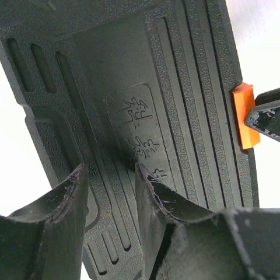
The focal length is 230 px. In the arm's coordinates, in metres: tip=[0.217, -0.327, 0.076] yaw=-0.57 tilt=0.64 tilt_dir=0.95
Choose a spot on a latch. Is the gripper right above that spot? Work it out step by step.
Latch: pixel (244, 114)
Where the gripper would land: (112, 168)
Error right in the picture ≈ 0.082 m
Error up in the picture ≈ 0.036 m
Picture right, in the arm's axes = (cos(yaw), sin(yaw)) = (cos(-0.57), sin(-0.57)) = (0.842, -0.540)
Picture up, in the arm's axes = (-sin(yaw), cos(yaw)) = (0.540, 0.842)
Move = error right × picture right + error up × picture up = 0.082 × (0.842, -0.540) + 0.036 × (0.540, 0.842) = (0.088, -0.014) m
New position = tip + move = (0.217, -0.327) + (0.088, -0.014) = (0.305, -0.341) m
Length of the move = √(0.088² + (-0.014)²) = 0.089 m
Lined up (within 0.02 m)? 0.089 ≥ 0.02, so no
